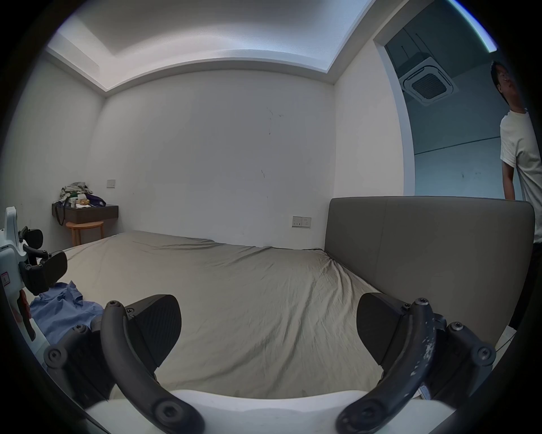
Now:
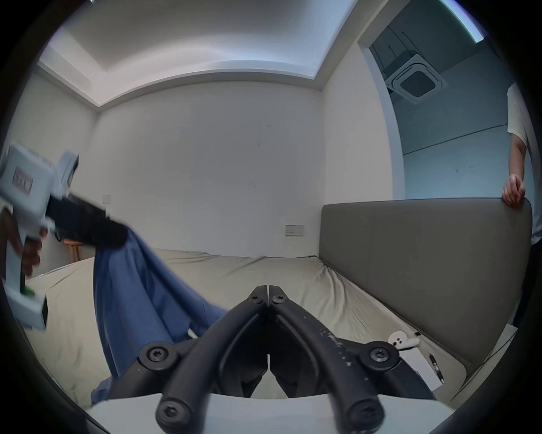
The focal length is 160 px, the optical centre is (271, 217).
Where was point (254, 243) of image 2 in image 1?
[260, 233]
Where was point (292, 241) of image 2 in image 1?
[298, 232]
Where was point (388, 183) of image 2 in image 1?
[398, 180]
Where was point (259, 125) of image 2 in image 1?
[270, 115]
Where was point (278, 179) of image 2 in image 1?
[287, 170]
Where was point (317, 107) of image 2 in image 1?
[329, 101]
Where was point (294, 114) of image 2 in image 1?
[306, 107]
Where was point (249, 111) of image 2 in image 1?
[261, 100]
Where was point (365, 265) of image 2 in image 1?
[373, 259]
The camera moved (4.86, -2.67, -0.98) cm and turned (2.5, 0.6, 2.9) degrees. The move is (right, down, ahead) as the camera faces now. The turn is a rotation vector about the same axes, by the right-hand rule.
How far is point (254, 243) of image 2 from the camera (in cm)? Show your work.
Match in image 1: (260, 233)
Lens distortion: small
Corrected for the turn = (260, 233) rotated by (-2.5, -0.6, -2.9) degrees = (259, 241)
Parallax in x = 259 - 254 = 5 px, too small to triangulate
Estimated depth: about 142.9 cm
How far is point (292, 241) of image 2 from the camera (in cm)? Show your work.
Match in image 1: (298, 232)
Lens distortion: small
Corrected for the turn = (298, 232) rotated by (-2.5, -0.6, -2.9) degrees = (297, 238)
Parallax in x = 297 - 292 = 5 px, too small to triangulate
Estimated depth: about 146.3 cm
